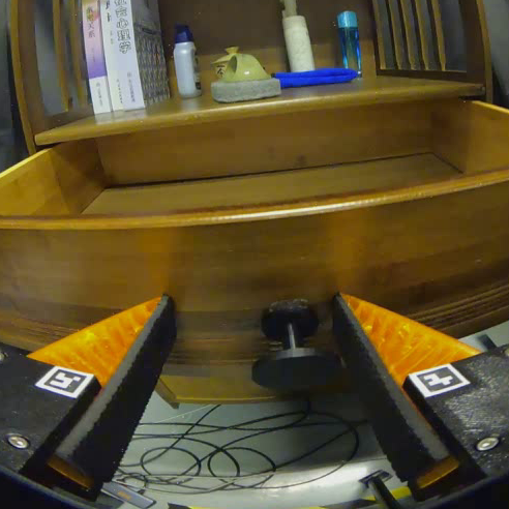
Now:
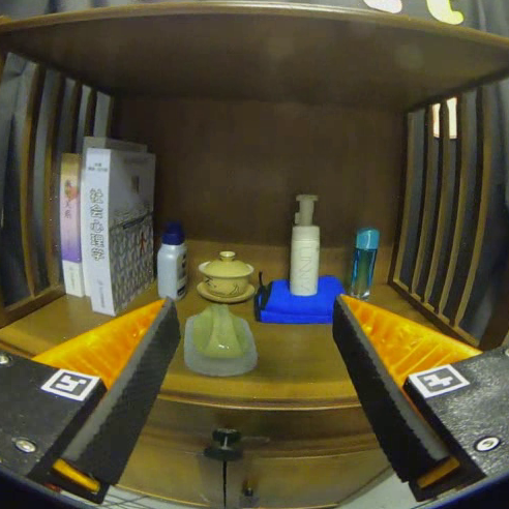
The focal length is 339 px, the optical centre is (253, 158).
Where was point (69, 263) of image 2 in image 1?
[96, 79]
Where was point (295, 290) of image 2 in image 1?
[295, 69]
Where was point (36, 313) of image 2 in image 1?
[73, 122]
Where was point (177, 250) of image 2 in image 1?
[189, 47]
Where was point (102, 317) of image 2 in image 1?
[133, 113]
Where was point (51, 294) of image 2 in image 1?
[81, 111]
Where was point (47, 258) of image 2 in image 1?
[76, 80]
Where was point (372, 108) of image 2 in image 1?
out of view
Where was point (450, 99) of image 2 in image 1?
out of view
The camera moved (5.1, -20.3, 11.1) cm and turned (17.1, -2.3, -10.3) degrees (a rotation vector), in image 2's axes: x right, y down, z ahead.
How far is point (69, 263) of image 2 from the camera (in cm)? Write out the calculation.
Same point in image 1: (96, 79)
Lens distortion: too large to triangulate
Estimated depth ≈ 40.9 cm
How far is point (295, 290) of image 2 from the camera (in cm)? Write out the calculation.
Same point in image 1: (295, 69)
Lens distortion: too large to triangulate
Estimated depth ≈ 46.9 cm
